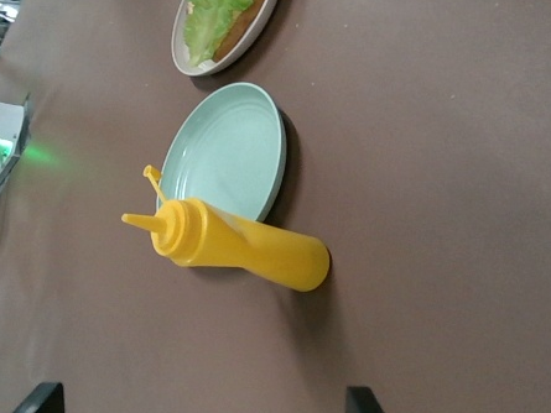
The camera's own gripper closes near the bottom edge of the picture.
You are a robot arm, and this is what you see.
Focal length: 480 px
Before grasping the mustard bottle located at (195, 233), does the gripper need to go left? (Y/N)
Y
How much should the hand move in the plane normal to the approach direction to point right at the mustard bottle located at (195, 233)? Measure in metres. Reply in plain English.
The gripper should go 0.02 m left and 0.04 m up.
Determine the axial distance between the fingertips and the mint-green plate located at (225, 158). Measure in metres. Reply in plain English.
Close to 0.38 m.
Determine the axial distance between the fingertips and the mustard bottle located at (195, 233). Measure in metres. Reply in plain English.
Close to 0.15 m.
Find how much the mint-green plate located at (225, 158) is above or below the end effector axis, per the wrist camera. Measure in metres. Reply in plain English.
Target offset 0.09 m up.
